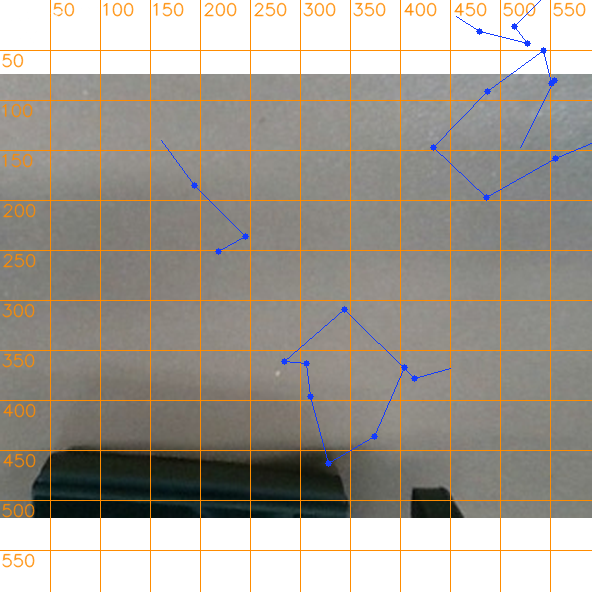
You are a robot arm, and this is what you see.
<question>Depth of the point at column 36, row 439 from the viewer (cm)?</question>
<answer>17.2 cm or so.</answer>
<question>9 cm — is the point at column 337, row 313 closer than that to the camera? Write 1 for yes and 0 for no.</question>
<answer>0</answer>
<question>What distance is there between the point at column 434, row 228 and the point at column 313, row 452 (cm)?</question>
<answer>They're about 6.1 cm apart.</answer>
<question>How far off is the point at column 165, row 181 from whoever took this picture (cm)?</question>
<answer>About 16.0 cm.</answer>
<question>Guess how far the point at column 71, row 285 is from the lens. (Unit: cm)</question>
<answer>It's roughly 16.4 cm from the lens.</answer>
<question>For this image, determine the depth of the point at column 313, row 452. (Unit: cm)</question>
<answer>The camera is 17.6 cm from the point at column 313, row 452.</answer>
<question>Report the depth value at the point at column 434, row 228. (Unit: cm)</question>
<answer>It's 16.6 cm away.</answer>
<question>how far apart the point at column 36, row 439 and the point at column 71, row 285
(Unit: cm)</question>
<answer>Around 3.9 cm.</answer>
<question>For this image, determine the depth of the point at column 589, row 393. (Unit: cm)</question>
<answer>Close to 17.6 cm.</answer>
